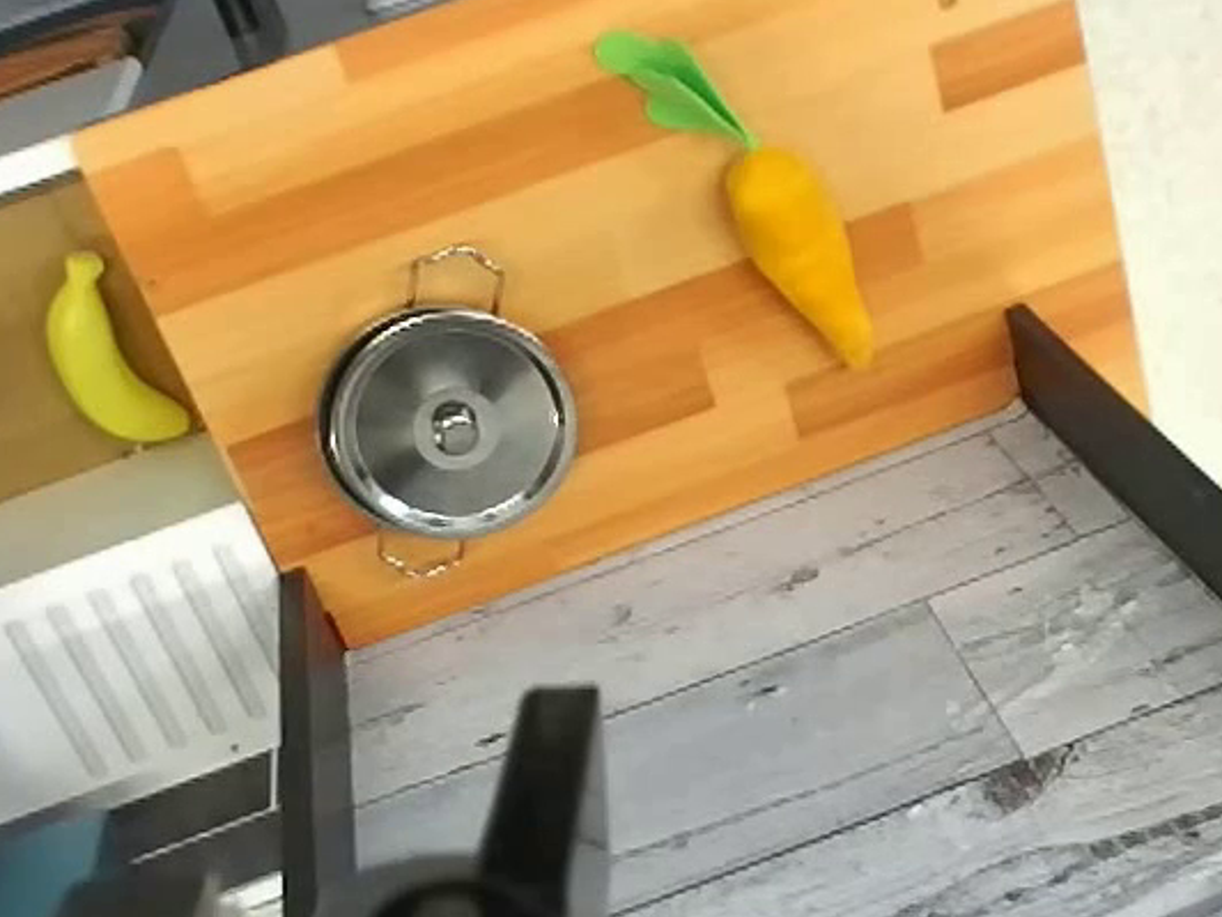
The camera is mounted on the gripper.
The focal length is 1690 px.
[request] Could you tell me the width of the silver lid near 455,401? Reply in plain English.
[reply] In reality, the silver lid near 455,401 is 9.9 centimeters wide.
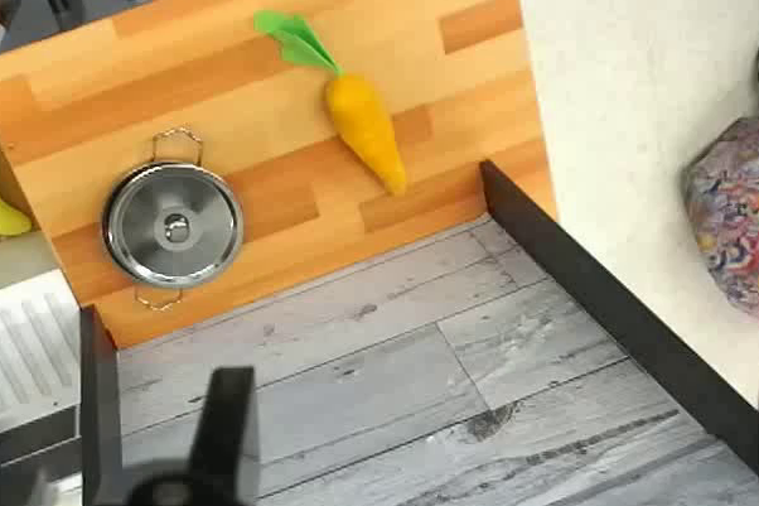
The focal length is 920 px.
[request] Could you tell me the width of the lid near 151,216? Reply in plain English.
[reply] In reality, the lid near 151,216 is 9.9 centimeters wide.
